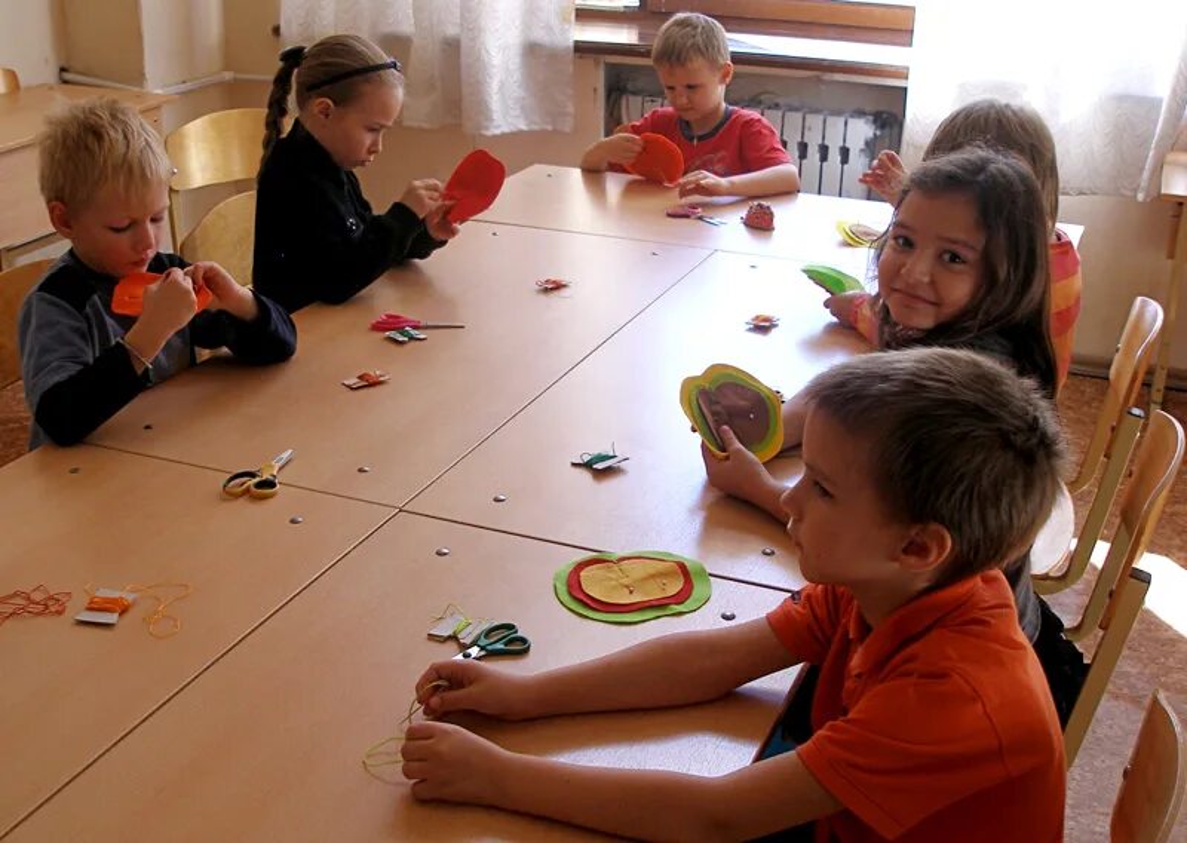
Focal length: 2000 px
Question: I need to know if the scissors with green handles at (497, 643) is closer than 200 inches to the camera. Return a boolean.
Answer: True

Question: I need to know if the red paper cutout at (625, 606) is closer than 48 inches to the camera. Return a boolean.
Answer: False

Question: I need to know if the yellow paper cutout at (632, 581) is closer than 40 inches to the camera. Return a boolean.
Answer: False

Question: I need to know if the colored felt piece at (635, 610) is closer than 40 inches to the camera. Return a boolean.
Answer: False

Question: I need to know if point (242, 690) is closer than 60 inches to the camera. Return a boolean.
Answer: False

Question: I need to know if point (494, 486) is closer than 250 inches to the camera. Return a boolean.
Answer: True

